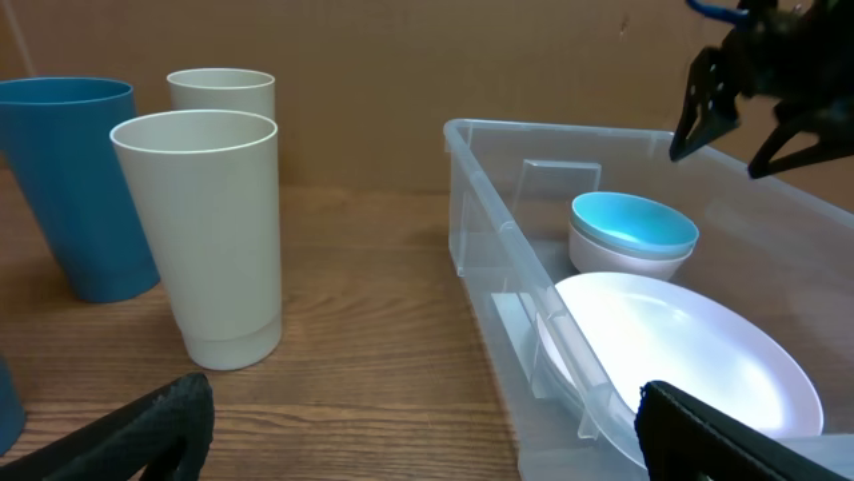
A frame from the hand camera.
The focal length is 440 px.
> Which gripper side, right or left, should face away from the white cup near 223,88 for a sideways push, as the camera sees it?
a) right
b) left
a) right
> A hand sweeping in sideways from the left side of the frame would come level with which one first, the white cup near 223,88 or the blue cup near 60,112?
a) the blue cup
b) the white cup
a) the blue cup
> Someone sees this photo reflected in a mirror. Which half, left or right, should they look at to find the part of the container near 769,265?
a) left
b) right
a) left
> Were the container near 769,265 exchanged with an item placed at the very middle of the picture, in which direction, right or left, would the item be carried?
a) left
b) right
b) right
